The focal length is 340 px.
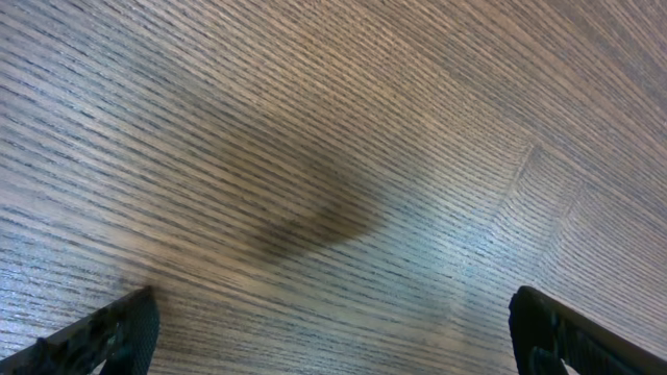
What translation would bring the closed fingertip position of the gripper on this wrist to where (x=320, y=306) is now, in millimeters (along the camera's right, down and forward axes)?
(-4, 8, 23)

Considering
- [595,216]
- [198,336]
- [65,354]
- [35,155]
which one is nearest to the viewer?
[65,354]

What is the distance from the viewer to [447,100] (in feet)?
0.396

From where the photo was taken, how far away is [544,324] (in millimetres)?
75

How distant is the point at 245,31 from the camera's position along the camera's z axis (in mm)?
95

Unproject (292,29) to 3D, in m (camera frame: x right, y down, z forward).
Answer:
(-0.013, -0.047, 0.099)

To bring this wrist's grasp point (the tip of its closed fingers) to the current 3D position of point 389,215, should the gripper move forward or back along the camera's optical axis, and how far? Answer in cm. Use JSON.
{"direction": "forward", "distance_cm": 2.6}

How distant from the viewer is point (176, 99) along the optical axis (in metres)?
0.093

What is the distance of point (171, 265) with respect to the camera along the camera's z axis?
0.327 feet

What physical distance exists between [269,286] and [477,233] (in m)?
0.084

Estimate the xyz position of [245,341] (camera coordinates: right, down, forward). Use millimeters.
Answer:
(-30, 50, 111)

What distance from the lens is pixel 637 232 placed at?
0.171m

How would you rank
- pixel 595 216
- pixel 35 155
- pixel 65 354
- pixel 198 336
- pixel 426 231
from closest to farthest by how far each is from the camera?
pixel 65 354 → pixel 35 155 → pixel 198 336 → pixel 426 231 → pixel 595 216

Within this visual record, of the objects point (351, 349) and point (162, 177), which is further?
point (351, 349)

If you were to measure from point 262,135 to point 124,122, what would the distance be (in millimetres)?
36

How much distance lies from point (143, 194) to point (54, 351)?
0.042m

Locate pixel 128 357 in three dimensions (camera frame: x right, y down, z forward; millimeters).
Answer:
(-49, 40, 80)

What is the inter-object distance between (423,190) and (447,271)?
36 mm

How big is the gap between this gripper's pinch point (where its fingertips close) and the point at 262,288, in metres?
0.027

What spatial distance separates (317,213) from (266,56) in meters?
0.050

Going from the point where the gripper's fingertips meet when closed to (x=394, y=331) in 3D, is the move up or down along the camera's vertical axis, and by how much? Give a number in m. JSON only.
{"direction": "down", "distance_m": 0.022}

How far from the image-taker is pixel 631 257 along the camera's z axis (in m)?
0.173

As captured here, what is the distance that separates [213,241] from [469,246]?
0.097m

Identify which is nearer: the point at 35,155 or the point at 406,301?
the point at 35,155

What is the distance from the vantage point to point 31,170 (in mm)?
85

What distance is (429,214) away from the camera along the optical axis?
0.416ft

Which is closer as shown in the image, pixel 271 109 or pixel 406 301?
pixel 271 109
